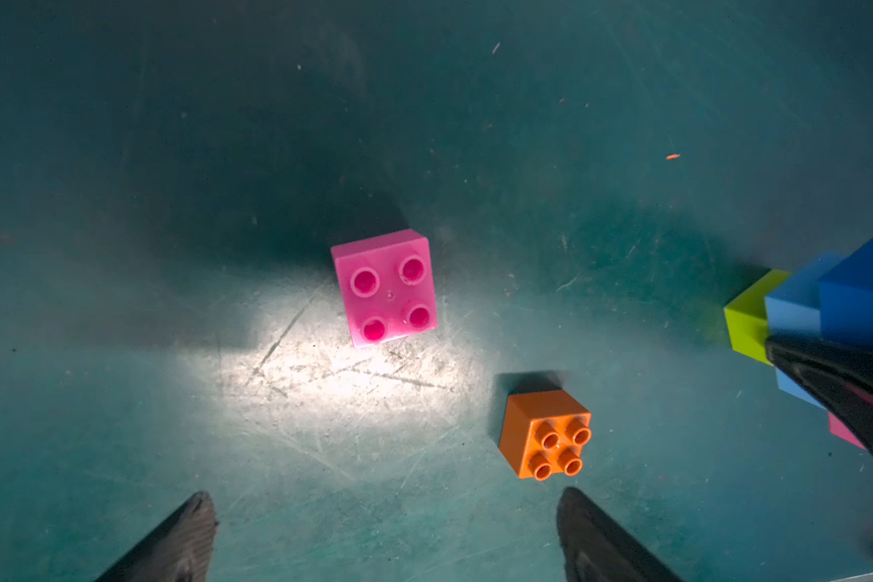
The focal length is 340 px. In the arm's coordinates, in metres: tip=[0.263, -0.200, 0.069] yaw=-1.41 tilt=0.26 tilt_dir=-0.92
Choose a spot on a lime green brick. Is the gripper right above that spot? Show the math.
Lime green brick: at (752, 315)
Where the gripper would land: (357, 373)
Offset right in the picture: about 0.193 m
Offset up in the picture: about 0.010 m
Picture right, in the arm's axes = (cos(yaw), sin(yaw)) = (cos(-1.41), sin(-1.41)) = (0.160, -0.987)
Picture up, in the arm's axes = (-sin(yaw), cos(yaw)) = (0.987, 0.160)
Move = offset right * picture right + offset up * picture up = 0.193 * (0.160, -0.987) + 0.010 * (0.987, 0.160) = (0.041, -0.189) m
Goal = tip + move = (0.263, -0.200) + (0.041, -0.189) = (0.304, -0.389) m
Length of the move = sqrt(0.041^2 + (-0.189)^2) = 0.193 m
Lined up (within 0.02 m)? 0.193 >= 0.02, so no
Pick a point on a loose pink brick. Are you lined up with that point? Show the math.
Loose pink brick: at (384, 288)
Where the gripper would land: (357, 373)
Offset right in the picture: about 0.008 m
Offset up in the picture: about 0.041 m
Picture right, in the arm's axes = (cos(yaw), sin(yaw)) = (cos(-1.41), sin(-1.41)) = (0.160, -0.987)
Picture up, in the arm's axes = (-sin(yaw), cos(yaw)) = (0.987, 0.160)
Move = offset right * picture right + offset up * picture up = 0.008 * (0.160, -0.987) + 0.041 * (0.987, 0.160) = (0.042, -0.001) m
Goal = tip + move = (0.263, -0.200) + (0.042, -0.001) = (0.305, -0.201) m
Length of the move = sqrt(0.042^2 + (-0.001)^2) = 0.042 m
Lined up (within 0.02 m)? 0.042 >= 0.02, so no
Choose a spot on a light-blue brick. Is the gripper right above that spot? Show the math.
Light-blue brick: at (795, 308)
Where the gripper would land: (357, 373)
Offset right in the picture: about 0.187 m
Offset up in the picture: about 0.021 m
Picture right, in the arm's axes = (cos(yaw), sin(yaw)) = (cos(-1.41), sin(-1.41)) = (0.160, -0.987)
Picture up, in the arm's axes = (-sin(yaw), cos(yaw)) = (0.987, 0.160)
Move = offset right * picture right + offset up * picture up = 0.187 * (0.160, -0.987) + 0.021 * (0.987, 0.160) = (0.051, -0.181) m
Goal = tip + move = (0.263, -0.200) + (0.051, -0.181) = (0.314, -0.381) m
Length of the move = sqrt(0.051^2 + (-0.181)^2) = 0.188 m
Lined up (within 0.02 m)? 0.188 >= 0.02, so no
